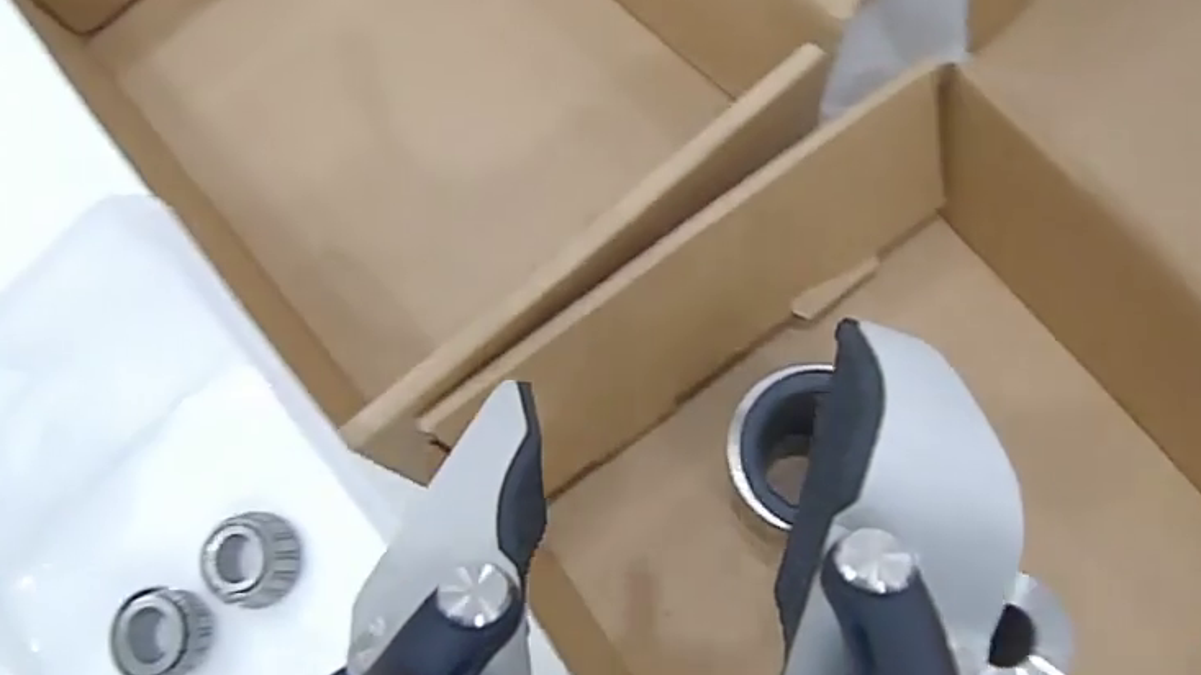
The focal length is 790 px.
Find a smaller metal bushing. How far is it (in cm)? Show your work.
Pixel: (249, 561)
Edge pixels: (200, 560), (302, 560)
Size in pixels = 302 − 200 = 102 px
True size ≈ 3.9 cm
Distance = focal length × true size / size in pixels = 790 × 3.9 / 102 = 30.2 cm
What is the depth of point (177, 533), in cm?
32.4
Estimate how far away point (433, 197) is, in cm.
33.4
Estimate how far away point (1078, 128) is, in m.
0.224
